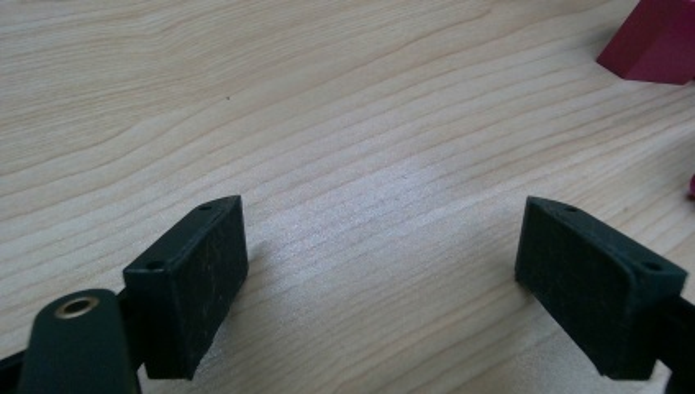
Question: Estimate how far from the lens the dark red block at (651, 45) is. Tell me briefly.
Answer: About 126 mm from the camera.

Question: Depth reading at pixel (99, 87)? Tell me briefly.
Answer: 136 mm, roughly.

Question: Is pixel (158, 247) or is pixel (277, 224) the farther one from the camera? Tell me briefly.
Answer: Pixel (277, 224) is more distant.

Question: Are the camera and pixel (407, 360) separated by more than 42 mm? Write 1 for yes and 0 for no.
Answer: 1

